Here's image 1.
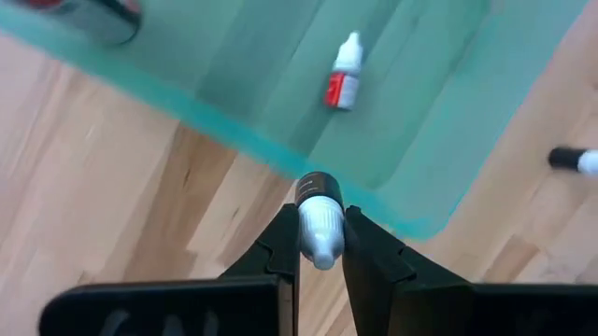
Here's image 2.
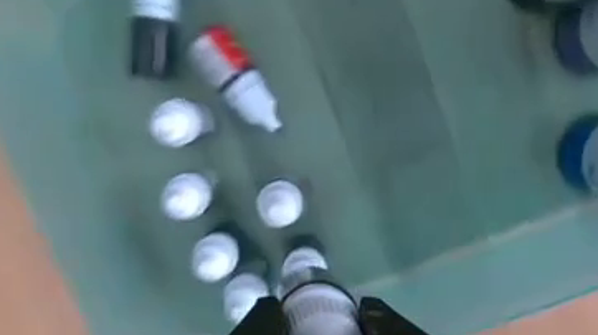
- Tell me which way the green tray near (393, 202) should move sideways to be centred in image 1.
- Left
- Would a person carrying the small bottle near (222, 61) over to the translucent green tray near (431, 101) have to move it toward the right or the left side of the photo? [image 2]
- Right
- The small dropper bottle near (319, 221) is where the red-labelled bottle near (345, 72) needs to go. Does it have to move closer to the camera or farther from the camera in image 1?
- Closer
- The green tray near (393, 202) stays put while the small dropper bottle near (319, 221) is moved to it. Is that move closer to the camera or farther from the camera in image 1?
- Farther
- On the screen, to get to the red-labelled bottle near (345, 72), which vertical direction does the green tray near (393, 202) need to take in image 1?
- Up
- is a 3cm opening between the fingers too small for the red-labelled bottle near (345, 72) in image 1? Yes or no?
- No
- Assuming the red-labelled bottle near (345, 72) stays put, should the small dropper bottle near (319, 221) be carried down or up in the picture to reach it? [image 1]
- Up
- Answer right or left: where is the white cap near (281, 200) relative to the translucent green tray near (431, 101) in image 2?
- Left
